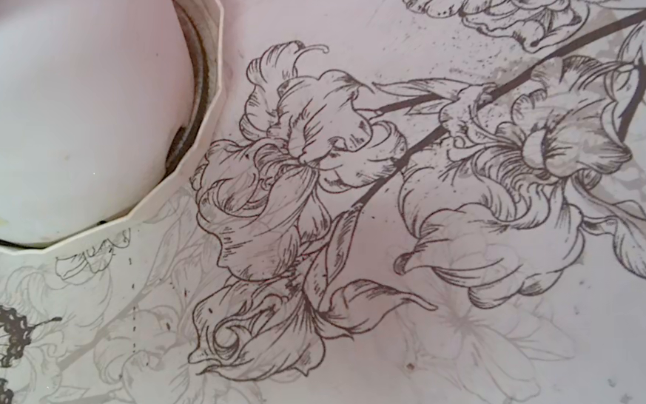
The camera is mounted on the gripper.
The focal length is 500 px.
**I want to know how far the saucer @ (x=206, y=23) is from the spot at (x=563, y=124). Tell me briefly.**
Around 156 millimetres.

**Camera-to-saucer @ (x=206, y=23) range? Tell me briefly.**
Estimated at 232 millimetres.

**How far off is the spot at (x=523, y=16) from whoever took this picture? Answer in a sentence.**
It's about 234 millimetres away.

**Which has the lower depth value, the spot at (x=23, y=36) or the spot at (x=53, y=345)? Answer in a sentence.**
The spot at (x=23, y=36) is nearer.

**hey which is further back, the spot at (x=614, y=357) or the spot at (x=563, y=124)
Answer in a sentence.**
The spot at (x=563, y=124) is the farther one.

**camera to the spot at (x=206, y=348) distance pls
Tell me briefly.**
Estimated at 192 millimetres.

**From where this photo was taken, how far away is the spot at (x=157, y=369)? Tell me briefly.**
Around 190 millimetres.

